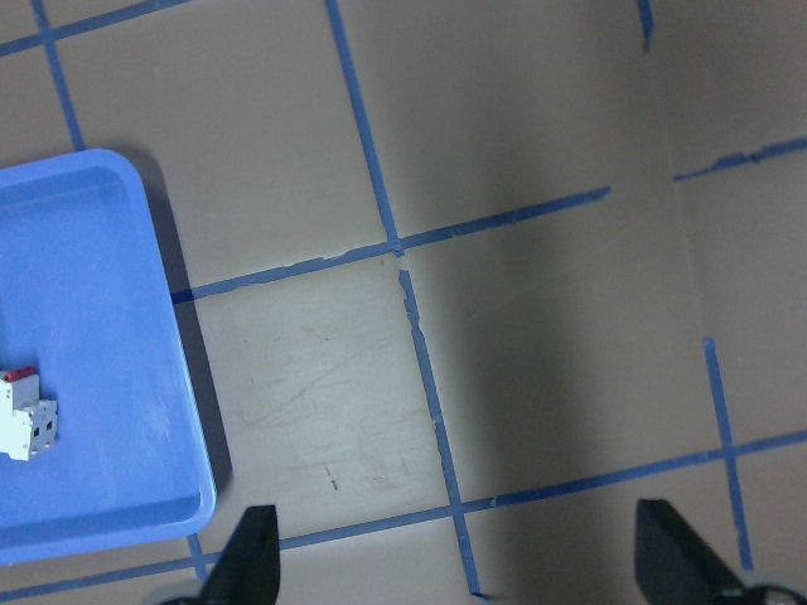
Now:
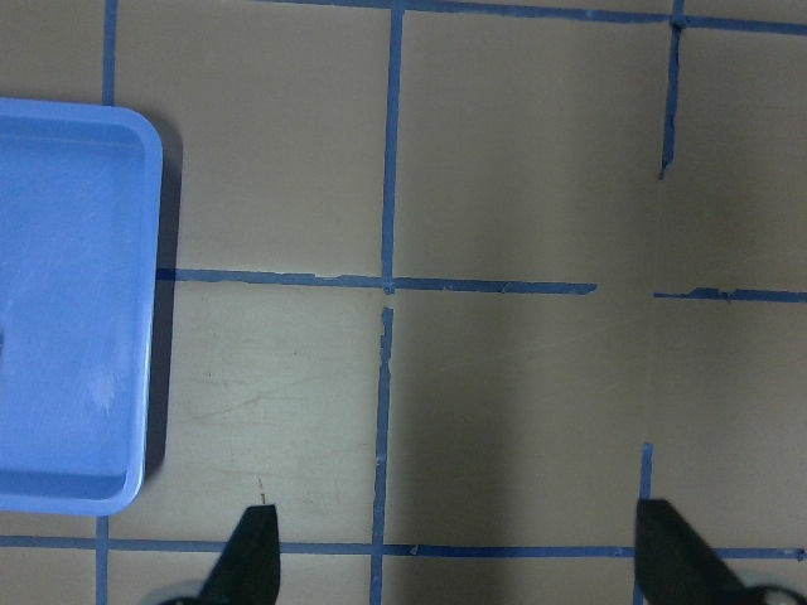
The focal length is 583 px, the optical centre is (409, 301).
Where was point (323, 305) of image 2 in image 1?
[339, 285]
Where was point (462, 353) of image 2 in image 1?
[489, 295]
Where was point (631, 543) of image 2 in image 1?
[716, 443]
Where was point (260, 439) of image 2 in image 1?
[315, 429]
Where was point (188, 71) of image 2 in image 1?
[145, 93]
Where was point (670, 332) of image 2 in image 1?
[703, 215]
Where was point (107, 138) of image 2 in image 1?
[90, 181]
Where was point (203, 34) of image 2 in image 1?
[148, 53]
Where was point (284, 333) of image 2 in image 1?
[309, 322]
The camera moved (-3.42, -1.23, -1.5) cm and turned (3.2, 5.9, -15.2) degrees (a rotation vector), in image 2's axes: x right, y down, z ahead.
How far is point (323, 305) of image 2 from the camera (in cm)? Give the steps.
In image 1: (339, 285)
Lens distortion: small
Without the rotation = (339, 285) rotated by (-3.2, -5.9, 15.2) degrees = (280, 291)
Disparity in x = 280 - 323 = -43 px
Pixels from centre = 280 - 409 = -129 px
Depth = (focal length × move right - pixels from centre × move ahead) / disparity = (583 × (-3.42) - (-129) × (-1.5)) / (-43) = (-1993.86 - 193.5) / (-43) = -2187.36 / (-43) = 50.9 cm
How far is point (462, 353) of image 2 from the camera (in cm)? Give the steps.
In image 1: (489, 295)
Lens distortion: small
Without the rotation = (489, 295) rotated by (-3.2, -5.9, 15.2) degrees = (424, 340)
Disparity in x = 424 - 462 = -38 px
Pixels from centre = 424 - 409 = 15 px
Depth = (focal length × move right - pixels from centre × move ahead) / disparity = (583 × (-3.42) - 15 × (-1.5)) / (-38) = (-1993.86 - (-22.5)) / (-38) = -1971.36 / (-38) = 51.9 cm
